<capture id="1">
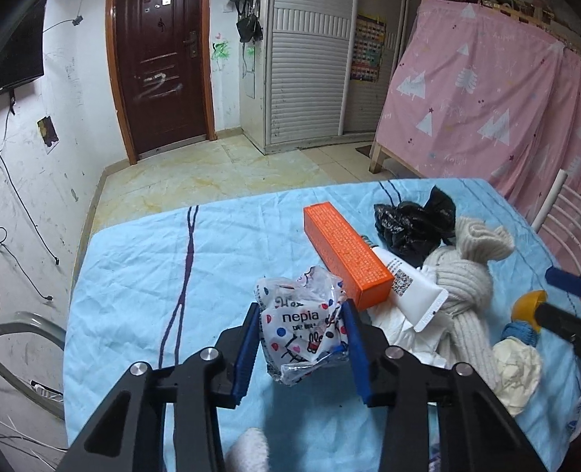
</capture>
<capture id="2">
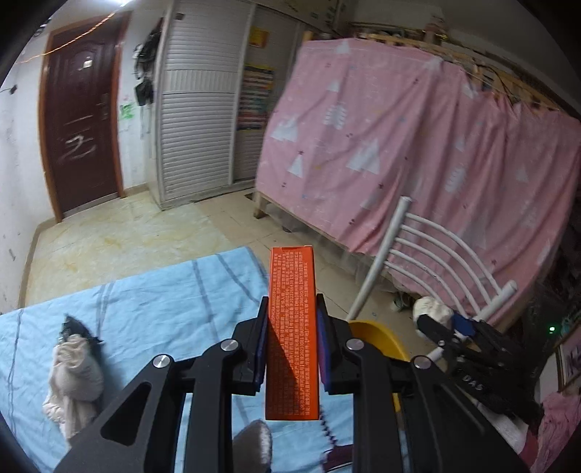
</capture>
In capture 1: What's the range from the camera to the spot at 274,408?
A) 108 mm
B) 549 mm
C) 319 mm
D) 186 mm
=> A)
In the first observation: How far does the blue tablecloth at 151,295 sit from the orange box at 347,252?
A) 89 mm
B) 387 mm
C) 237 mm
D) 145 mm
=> D)
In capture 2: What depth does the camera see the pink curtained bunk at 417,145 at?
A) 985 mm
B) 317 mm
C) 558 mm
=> A)
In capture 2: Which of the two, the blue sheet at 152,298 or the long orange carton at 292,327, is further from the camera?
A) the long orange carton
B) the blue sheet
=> B)
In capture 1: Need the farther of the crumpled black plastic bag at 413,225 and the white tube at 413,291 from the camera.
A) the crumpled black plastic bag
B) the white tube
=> A)
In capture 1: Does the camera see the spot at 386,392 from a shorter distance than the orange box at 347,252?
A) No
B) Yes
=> B)
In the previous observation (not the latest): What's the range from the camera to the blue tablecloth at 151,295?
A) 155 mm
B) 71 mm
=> A)
